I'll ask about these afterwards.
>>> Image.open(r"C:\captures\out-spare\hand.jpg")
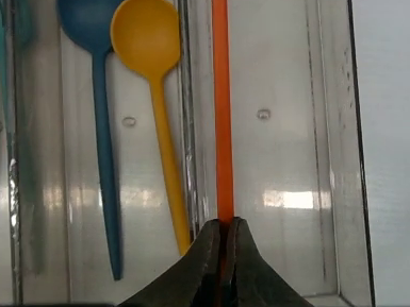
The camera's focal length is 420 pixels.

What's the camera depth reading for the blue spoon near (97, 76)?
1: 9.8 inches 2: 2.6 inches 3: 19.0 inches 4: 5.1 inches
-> 1: 9.8 inches
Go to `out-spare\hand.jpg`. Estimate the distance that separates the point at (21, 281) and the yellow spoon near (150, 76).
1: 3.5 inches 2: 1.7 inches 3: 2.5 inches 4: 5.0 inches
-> 4: 5.0 inches
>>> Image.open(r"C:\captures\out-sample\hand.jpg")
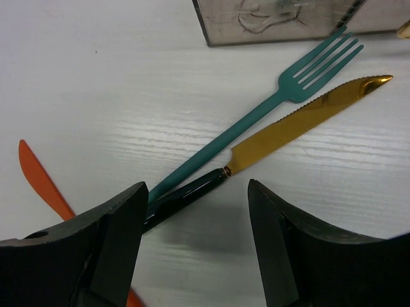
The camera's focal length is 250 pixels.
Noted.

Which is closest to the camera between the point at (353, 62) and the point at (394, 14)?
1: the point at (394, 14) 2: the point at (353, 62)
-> 1: the point at (394, 14)
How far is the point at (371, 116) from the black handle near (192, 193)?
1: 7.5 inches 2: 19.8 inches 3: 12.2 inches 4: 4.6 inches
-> 4: 4.6 inches
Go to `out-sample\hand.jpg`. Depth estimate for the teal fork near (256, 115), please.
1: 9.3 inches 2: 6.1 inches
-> 2: 6.1 inches
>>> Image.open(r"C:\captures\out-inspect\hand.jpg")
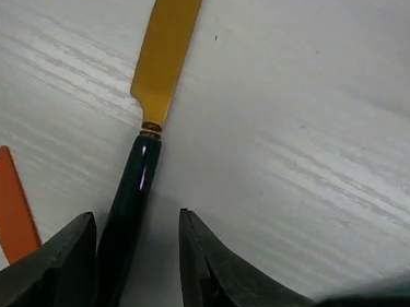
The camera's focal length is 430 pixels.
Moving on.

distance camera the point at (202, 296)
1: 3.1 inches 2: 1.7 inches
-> 1: 3.1 inches
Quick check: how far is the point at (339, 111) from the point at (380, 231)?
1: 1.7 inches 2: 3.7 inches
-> 1: 1.7 inches
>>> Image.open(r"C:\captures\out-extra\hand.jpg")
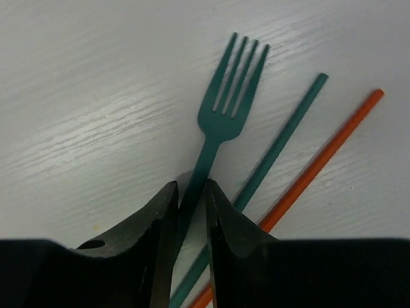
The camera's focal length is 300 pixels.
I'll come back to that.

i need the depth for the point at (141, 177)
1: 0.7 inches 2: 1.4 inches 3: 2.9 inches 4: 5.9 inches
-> 4: 5.9 inches
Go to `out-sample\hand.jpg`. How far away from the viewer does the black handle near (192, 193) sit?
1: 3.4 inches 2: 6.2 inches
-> 2: 6.2 inches
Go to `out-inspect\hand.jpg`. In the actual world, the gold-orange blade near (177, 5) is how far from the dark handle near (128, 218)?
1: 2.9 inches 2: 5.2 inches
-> 1: 2.9 inches
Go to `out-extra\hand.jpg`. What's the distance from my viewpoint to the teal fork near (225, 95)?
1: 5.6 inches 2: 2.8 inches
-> 1: 5.6 inches
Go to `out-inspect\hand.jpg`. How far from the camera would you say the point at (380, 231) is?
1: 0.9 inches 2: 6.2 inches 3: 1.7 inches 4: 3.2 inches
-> 2: 6.2 inches
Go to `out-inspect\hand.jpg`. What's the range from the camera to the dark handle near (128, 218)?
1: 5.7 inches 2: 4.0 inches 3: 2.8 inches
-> 1: 5.7 inches
